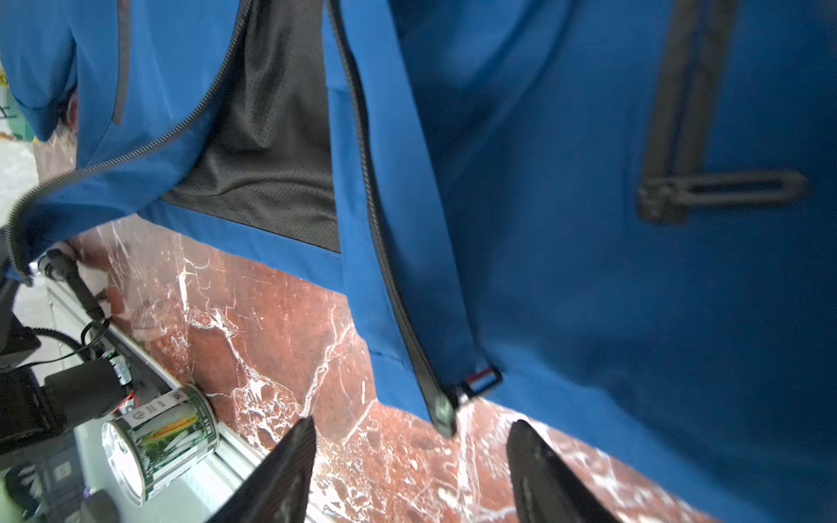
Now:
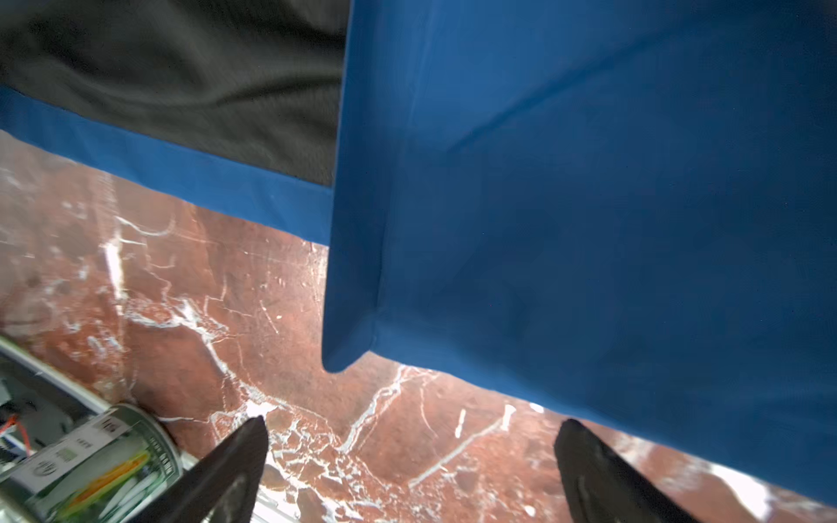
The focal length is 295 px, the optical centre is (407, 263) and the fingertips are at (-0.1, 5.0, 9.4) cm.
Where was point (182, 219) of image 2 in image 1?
[213, 258]
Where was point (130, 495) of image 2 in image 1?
[183, 441]
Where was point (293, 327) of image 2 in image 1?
[269, 325]
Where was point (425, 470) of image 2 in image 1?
[349, 431]
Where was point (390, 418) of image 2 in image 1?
[325, 389]
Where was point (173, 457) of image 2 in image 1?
[213, 423]
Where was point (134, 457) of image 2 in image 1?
[187, 417]
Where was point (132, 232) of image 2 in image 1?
[191, 267]
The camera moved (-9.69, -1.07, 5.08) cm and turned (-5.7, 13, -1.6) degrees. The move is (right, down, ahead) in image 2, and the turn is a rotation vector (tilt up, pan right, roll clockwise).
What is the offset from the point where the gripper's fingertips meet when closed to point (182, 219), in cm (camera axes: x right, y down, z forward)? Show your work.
Same point in image 1: (213, 258)
Lens distortion: small
With the camera's turn undone = (213, 258) rotated by (5.7, -13, 1.6) degrees = (96, 216)
Disparity in x = 96 - 182 = -86 px
Pixels from centre = 96 - 407 = -311 px
Depth = (focal length * move right - pixels from centre * move ahead) / disparity = (295 * (-9.69) - (-311) * 5.08) / (-86) = (-2858.55 - (-1579.88)) / (-86) = -1278.67 / (-86) = 14.9 cm
Right of the camera = (x - centre x) * depth / focal length = (182 - 407) * 14.9 / 295 = -11.4 cm
Down from the camera = (y - centre y) * depth / focal length = (219 - 263) * 14.9 / 295 = -2.2 cm
From the fingertips = (right, down, depth) - fingertips = (-11.4, -2.2, 14.9) - (-0.1, 5.0, 9.4) = (-11.3, -7.2, 5.5) cm
Between the fingers? no
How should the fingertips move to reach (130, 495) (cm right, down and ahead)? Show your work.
Same point in image 1: (183, 441)
Lens distortion: small
With the camera's turn undone = (183, 441) rotated by (5.7, -13, 1.6) degrees = (67, 431)
Disparity in y = 431 - 495 = -64 px
Pixels from centre = 431 - 263 = 168 px
Depth = (focal length * move down - pixels from centre * move ahead) / disparity = (295 * (-1.07) - 168 * 5.08) / (-64) = (-315.65 - 853.44) / (-64) = -1169.09 / (-64) = 18.3 cm
Right of the camera ~ -17.2 cm
Down from the camera ~ 13.5 cm
From the fingertips = (right, down, depth) - fingertips = (-17.2, 13.5, 18.3) - (-0.1, 5.0, 9.4) = (-17.1, 8.5, 8.9) cm
Between the fingers? no
